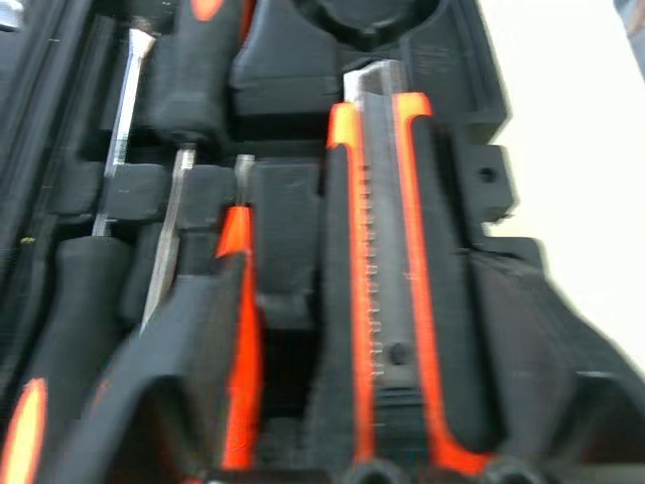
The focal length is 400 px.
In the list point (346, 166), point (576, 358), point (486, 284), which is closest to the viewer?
point (576, 358)

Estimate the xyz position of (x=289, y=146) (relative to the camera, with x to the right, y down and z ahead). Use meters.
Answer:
(-0.011, -0.034, 0.139)

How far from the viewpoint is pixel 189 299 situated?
0.08 metres

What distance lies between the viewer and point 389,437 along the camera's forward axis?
0.278 feet

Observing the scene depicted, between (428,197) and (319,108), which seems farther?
(319,108)

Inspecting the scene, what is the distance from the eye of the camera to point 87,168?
0.12 meters

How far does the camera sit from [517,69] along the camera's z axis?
139 millimetres

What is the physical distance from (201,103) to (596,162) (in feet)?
0.42

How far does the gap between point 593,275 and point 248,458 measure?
105mm

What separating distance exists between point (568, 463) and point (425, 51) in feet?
0.39

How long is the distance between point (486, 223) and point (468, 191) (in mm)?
10

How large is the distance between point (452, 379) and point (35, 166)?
0.428 feet

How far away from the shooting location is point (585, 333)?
69 mm

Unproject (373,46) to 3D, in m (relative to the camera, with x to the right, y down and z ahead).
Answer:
(0.018, -0.072, 0.143)

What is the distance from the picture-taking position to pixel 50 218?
11.9 centimetres

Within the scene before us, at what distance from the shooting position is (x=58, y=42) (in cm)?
13.6

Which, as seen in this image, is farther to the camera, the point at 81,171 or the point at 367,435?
the point at 81,171

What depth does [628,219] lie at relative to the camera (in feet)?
0.39

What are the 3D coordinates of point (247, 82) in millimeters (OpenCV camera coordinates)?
(-25, -54, 131)

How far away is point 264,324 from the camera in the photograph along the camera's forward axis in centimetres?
10.6

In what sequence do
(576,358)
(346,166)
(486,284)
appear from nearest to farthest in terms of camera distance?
(576,358) → (486,284) → (346,166)

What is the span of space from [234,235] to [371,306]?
0.04 metres

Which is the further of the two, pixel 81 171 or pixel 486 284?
pixel 81 171
